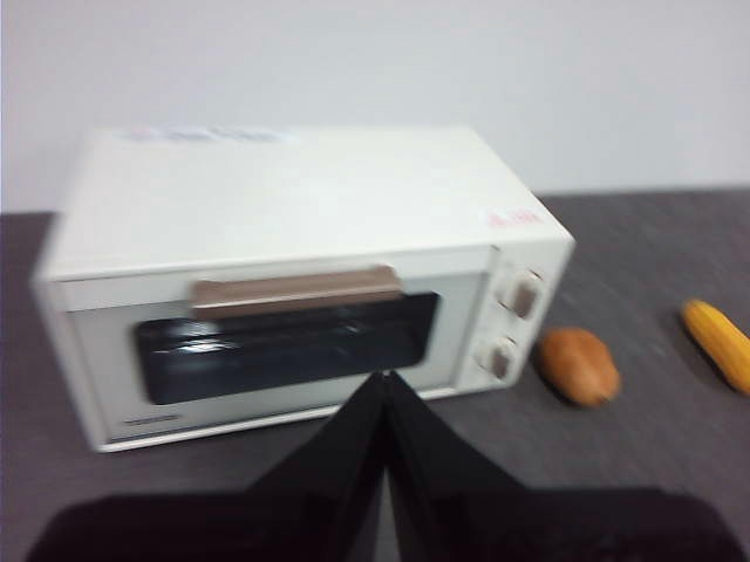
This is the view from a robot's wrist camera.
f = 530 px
Input: From this photo, how wide is the potato at pixel (579, 368)?
Output: ~89 mm
Input: Please report the distance between the lens and the potato at pixel (579, 368).
Output: ~513 mm
